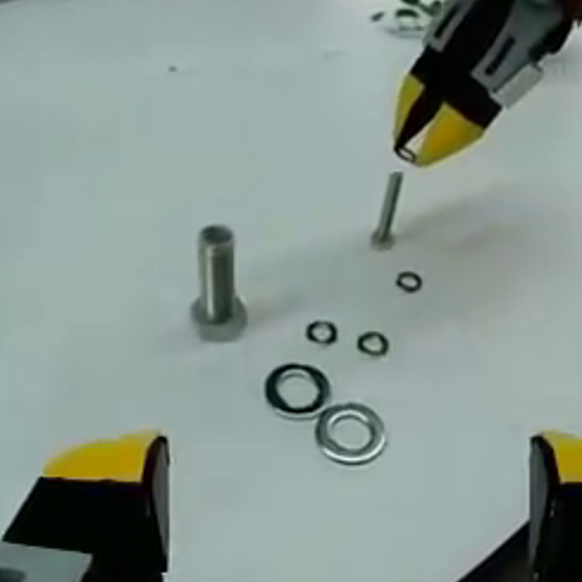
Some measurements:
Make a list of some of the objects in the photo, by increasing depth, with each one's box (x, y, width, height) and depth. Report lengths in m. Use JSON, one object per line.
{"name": "metal washer", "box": [315, 403, 71, 62], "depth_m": 0.258}
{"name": "large metal bolt", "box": [191, 224, 57, 117], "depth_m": 0.278}

